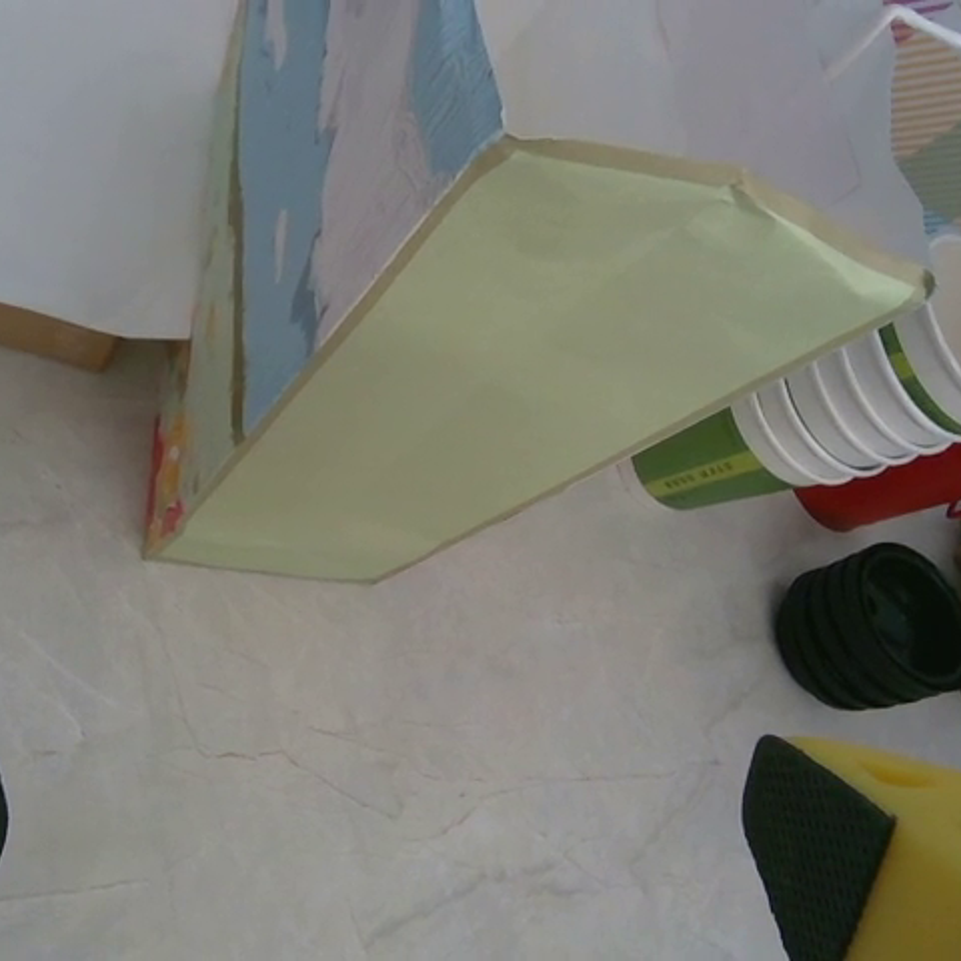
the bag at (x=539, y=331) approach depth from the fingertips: 98 millimeters
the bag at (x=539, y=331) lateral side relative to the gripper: right
